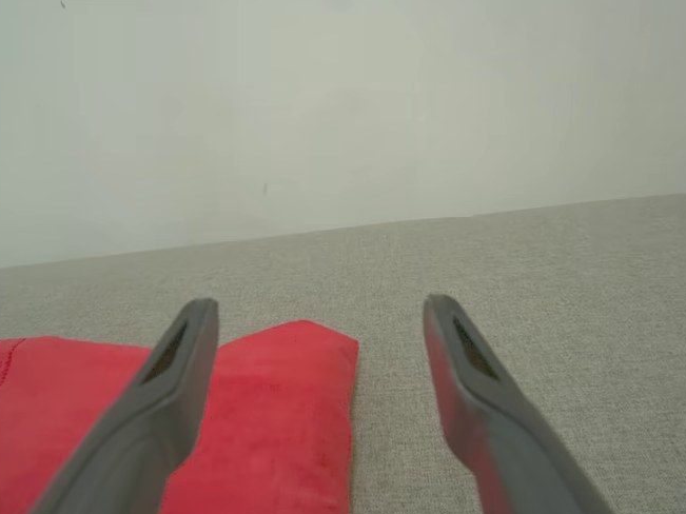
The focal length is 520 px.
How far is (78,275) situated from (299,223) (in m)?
0.295

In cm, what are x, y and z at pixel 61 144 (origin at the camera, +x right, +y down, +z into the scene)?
(-36.0, -14.4, 67.0)

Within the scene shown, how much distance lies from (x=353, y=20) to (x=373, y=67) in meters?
0.053

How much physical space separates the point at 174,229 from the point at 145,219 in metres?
0.040

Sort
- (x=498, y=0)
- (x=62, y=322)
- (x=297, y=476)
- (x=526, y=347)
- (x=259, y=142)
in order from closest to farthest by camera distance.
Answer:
(x=297, y=476), (x=526, y=347), (x=62, y=322), (x=498, y=0), (x=259, y=142)

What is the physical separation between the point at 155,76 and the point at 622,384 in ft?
1.934

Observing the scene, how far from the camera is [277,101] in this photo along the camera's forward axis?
63.0 centimetres

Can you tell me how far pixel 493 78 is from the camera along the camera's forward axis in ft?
1.980

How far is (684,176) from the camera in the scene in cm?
63.1

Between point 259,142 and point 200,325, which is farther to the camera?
point 259,142

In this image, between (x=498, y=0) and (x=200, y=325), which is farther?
(x=498, y=0)

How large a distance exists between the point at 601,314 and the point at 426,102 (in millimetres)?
385

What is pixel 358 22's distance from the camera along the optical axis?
59.0 cm

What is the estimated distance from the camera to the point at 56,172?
0.685m

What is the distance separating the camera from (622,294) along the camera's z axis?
321mm

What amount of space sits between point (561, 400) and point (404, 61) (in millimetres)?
461

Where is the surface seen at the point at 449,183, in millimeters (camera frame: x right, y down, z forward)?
(133, -91, 656)

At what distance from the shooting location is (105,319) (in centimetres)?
37.9

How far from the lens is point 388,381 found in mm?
272

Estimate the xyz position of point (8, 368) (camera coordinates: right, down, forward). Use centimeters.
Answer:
(-18.7, 6.2, 28.2)

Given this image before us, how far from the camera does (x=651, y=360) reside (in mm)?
264

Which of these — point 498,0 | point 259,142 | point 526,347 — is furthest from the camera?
point 259,142

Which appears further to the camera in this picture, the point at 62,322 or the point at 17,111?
the point at 17,111
